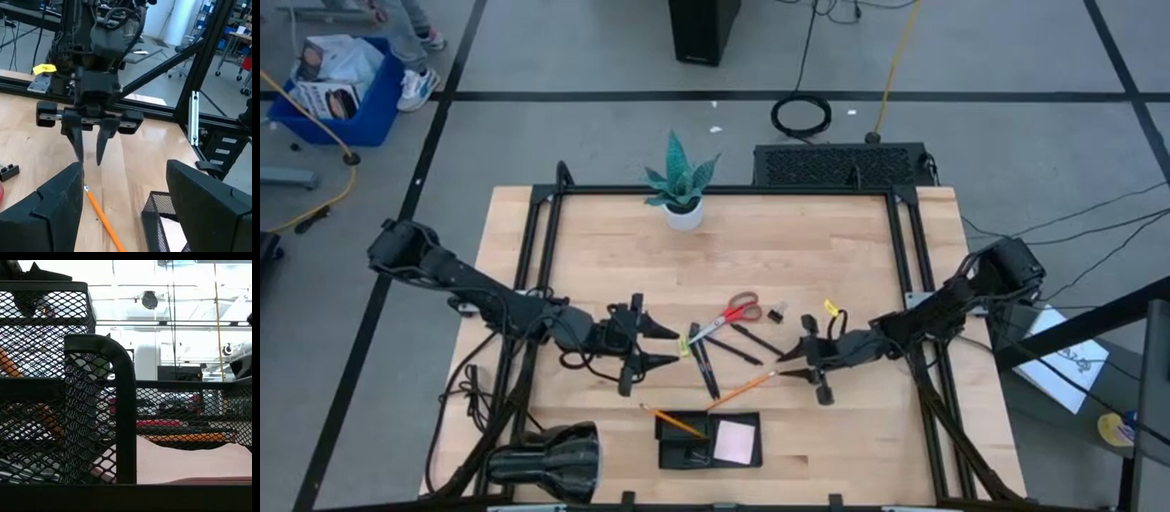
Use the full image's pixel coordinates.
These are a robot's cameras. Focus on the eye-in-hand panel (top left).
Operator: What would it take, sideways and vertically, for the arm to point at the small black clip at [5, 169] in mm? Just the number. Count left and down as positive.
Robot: [+166, +130]
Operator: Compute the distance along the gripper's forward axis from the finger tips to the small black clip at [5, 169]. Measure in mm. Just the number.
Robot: 222
